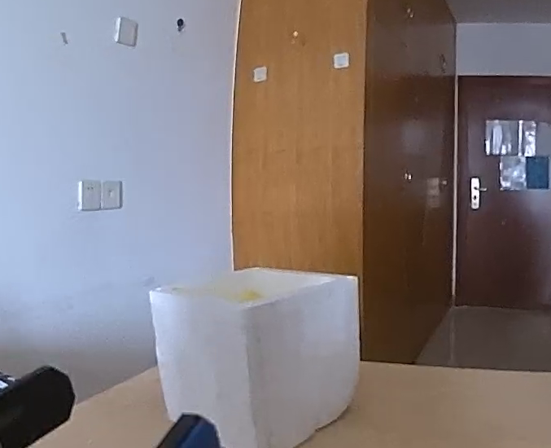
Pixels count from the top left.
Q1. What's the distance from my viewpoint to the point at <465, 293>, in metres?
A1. 4.112 m.

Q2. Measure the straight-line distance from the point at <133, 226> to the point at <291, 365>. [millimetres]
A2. 1260 mm.

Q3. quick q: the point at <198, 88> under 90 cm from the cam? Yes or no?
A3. No.

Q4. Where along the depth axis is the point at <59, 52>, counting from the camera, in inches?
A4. 51.4 in.

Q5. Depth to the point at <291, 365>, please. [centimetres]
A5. 48.3 cm.

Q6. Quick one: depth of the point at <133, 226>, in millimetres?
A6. 1633 mm.

